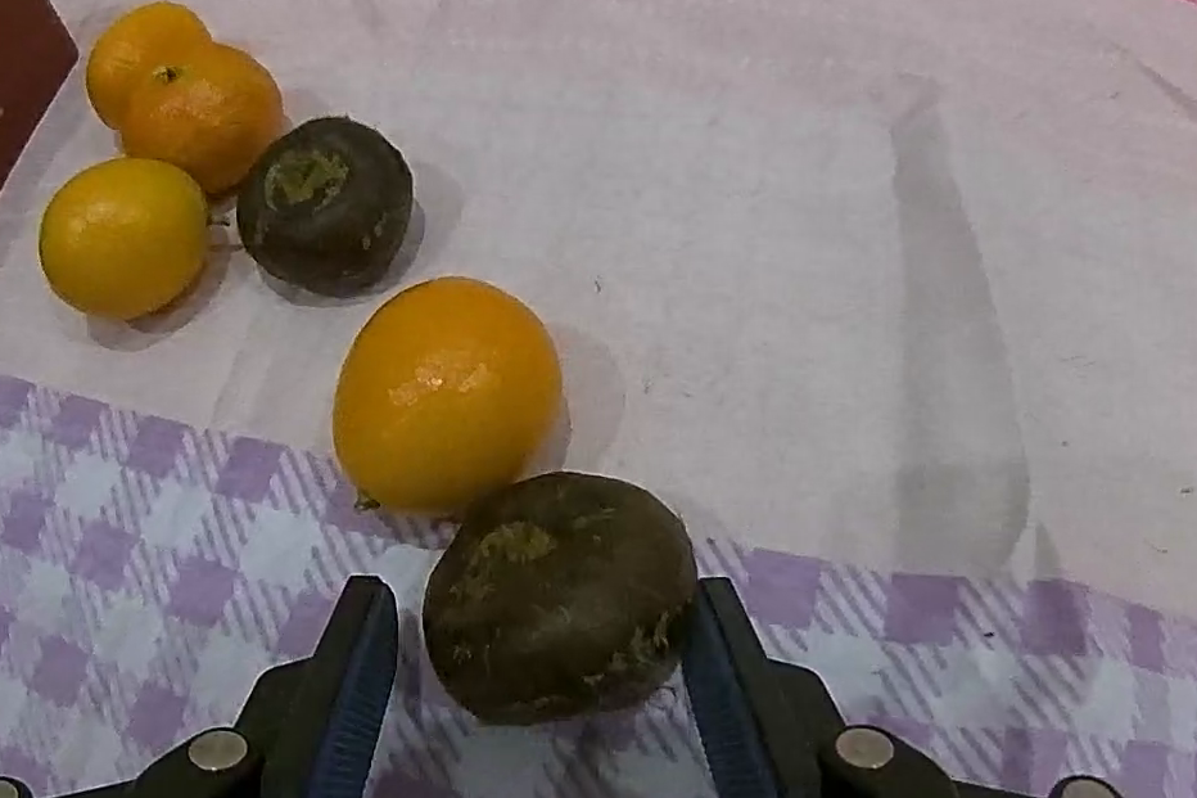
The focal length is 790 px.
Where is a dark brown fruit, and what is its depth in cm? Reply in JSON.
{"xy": [558, 599], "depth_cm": 9.4}
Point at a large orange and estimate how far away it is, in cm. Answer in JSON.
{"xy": [152, 36], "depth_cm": 17.7}
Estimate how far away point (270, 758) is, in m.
0.073
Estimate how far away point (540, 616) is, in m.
0.094
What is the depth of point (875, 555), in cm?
12.4
